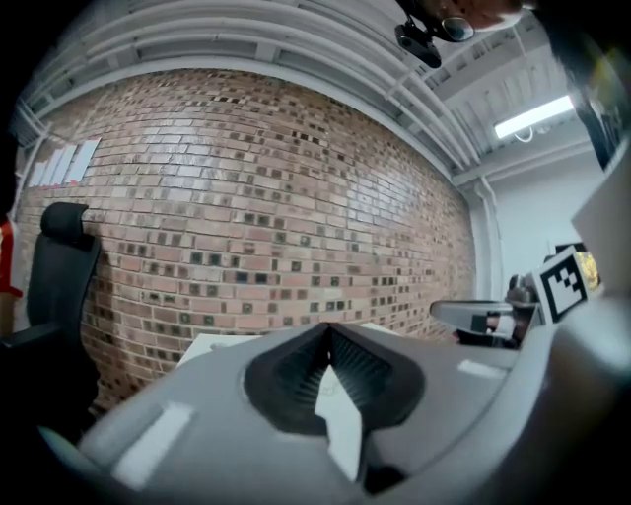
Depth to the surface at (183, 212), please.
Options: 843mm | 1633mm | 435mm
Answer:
435mm
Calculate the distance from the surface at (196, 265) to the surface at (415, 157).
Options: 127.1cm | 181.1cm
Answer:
181.1cm
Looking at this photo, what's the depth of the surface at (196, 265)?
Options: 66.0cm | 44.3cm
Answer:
44.3cm
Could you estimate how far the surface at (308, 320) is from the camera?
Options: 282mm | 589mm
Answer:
589mm
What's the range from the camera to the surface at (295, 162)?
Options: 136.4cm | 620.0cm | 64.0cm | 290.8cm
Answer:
64.0cm
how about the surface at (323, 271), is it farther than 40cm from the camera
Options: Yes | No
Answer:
Yes
